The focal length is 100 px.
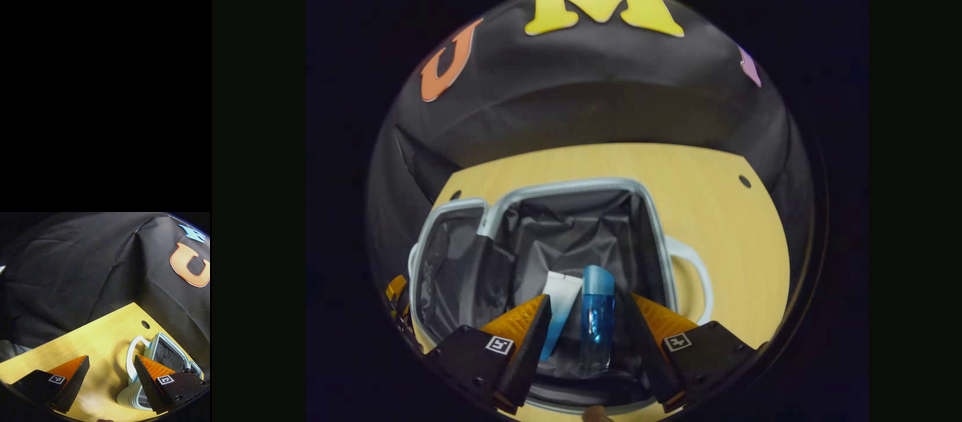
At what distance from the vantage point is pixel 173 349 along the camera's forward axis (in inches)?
12.43

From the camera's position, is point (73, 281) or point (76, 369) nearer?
point (76, 369)

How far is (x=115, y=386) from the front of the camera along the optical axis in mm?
177

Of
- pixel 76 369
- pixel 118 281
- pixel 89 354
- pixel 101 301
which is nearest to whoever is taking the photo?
pixel 76 369

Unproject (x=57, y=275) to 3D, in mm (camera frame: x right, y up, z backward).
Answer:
(-306, 291, -478)

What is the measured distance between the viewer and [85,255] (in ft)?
1.49

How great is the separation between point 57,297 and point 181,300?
80.5 centimetres

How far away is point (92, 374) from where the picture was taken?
188 millimetres

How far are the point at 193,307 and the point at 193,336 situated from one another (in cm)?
23.2

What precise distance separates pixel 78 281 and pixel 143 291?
0.43m

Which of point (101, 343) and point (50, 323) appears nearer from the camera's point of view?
point (101, 343)

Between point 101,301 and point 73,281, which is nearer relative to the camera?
point 73,281

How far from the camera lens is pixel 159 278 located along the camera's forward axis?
0.46m

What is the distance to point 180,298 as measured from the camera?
417 millimetres

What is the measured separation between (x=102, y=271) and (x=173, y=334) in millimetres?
686

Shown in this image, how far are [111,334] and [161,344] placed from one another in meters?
0.23

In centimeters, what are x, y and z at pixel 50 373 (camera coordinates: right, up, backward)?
(-6.2, -6.8, -7.1)

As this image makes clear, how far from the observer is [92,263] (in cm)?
50.1

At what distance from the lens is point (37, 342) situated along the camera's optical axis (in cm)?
63.3

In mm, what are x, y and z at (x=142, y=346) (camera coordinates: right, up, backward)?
(141, -129, -326)

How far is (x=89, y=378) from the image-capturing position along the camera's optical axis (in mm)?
177

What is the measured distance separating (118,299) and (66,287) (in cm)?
38.7

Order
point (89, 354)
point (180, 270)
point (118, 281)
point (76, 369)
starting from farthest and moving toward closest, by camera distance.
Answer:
point (118, 281) → point (180, 270) → point (89, 354) → point (76, 369)
